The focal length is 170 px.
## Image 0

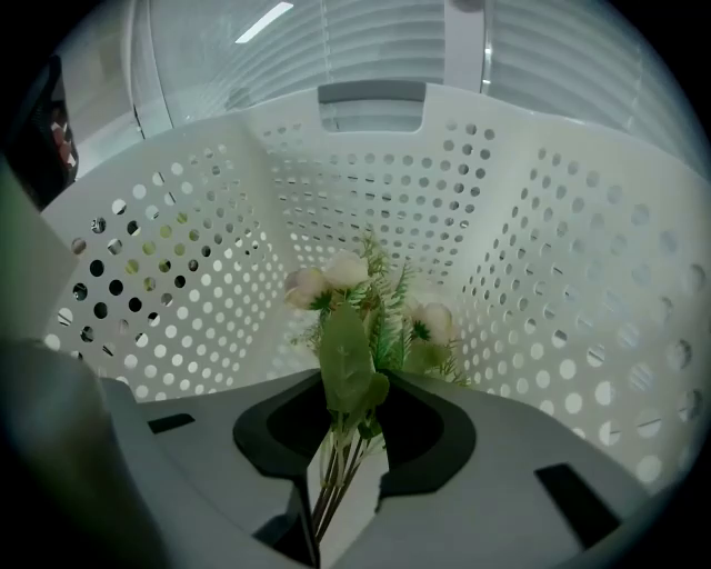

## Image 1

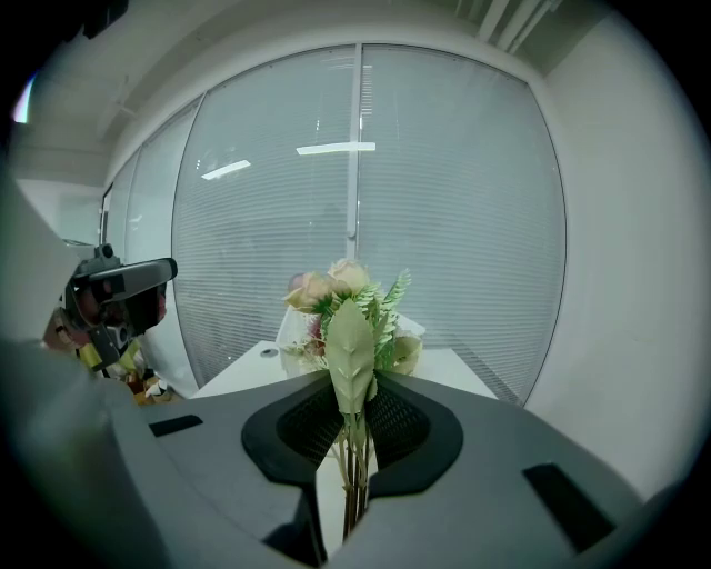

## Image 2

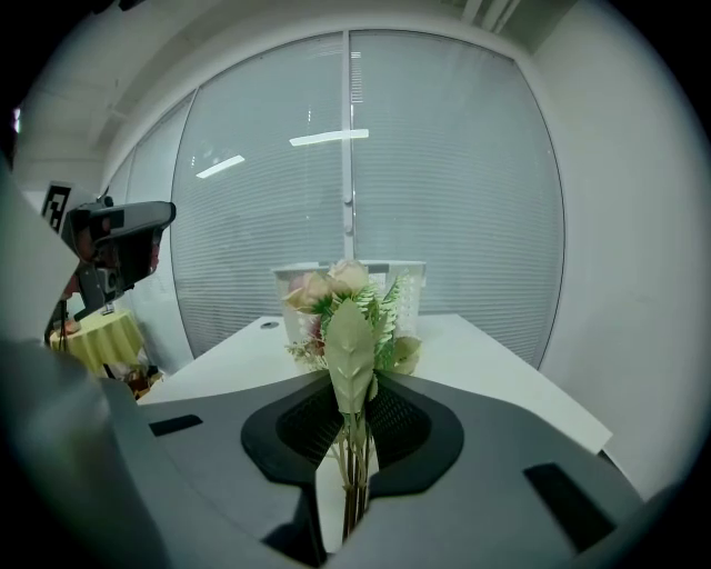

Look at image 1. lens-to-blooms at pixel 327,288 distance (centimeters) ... 11.7
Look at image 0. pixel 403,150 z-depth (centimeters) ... 11.5
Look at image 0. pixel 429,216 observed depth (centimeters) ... 15.3
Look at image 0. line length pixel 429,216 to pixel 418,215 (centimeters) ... 1.1
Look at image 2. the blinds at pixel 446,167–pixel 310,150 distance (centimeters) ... 52.5
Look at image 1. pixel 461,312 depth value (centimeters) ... 58.2
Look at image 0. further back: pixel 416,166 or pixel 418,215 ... pixel 418,215
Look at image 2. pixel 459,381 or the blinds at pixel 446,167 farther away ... blinds at pixel 446,167
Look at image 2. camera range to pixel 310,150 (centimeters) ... 54.3
